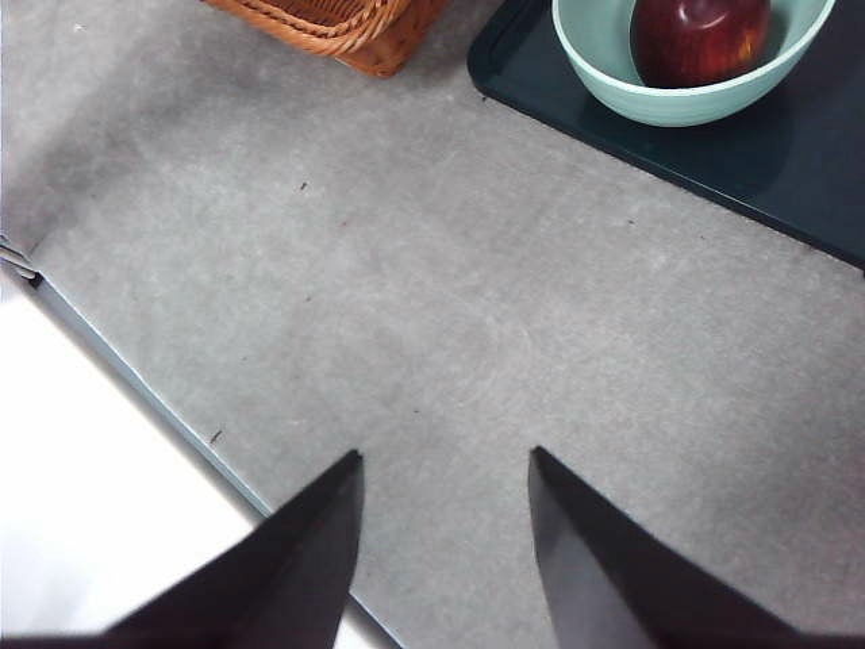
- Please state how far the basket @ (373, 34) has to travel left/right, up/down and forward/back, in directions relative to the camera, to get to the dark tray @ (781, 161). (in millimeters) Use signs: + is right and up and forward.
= [197, -75, -31]
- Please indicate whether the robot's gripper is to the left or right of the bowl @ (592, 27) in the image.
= left
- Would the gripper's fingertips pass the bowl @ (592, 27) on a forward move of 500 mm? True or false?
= True
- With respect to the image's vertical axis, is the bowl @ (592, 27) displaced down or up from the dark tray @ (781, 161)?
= up
